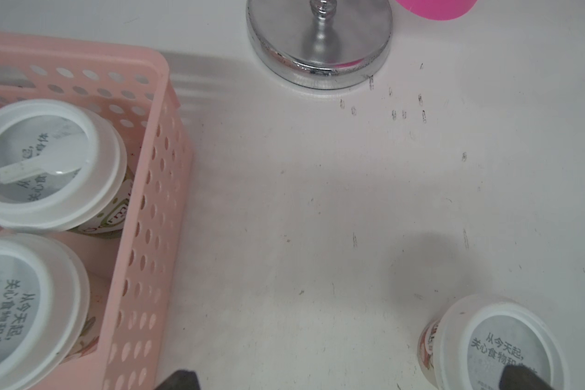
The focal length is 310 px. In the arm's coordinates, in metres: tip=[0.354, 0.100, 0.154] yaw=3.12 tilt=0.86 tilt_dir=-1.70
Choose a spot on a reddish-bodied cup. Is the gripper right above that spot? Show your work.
Reddish-bodied cup: at (487, 344)
Spot straight below the gripper: (308, 355)
Gap right in the picture ≈ 0.100 m
Gap up in the picture ≈ 0.009 m
Picture right, in the arm's axes = (cos(yaw), sin(yaw)) = (cos(3.12), sin(3.12)) = (-1.000, 0.022)
Picture up, in the arm's axes = (-sin(yaw), cos(yaw)) = (-0.022, -1.000)
Move = gap right × picture right + gap up × picture up = 0.100 × (-1.000, 0.022) + 0.009 × (-0.022, -1.000) = (-0.100, -0.007) m
Target = tip + move = (0.354, 0.100) + (-0.100, -0.007) = (0.254, 0.093) m
Length of the move = √((-0.100)² + (-0.007)²) = 0.100 m
Lined up (within 0.02 m)? 0.100 ≥ 0.02, so no
